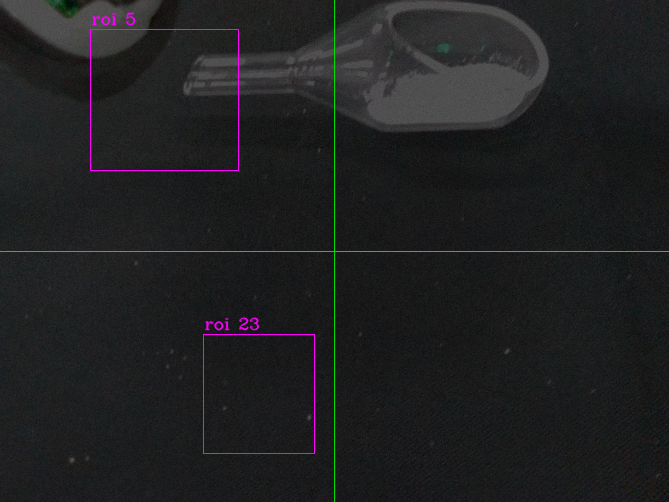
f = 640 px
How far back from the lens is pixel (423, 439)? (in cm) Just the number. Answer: 14.6
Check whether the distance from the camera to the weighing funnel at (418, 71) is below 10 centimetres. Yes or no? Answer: No.
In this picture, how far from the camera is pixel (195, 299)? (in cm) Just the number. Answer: 17.1
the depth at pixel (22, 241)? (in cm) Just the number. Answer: 18.7
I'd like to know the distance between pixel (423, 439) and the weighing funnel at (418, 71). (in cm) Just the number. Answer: 10.2
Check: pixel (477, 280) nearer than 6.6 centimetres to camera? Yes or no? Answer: No.
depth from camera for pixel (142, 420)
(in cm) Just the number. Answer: 15.5
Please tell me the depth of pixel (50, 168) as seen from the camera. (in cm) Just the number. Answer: 20.0
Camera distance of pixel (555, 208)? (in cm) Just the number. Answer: 17.3
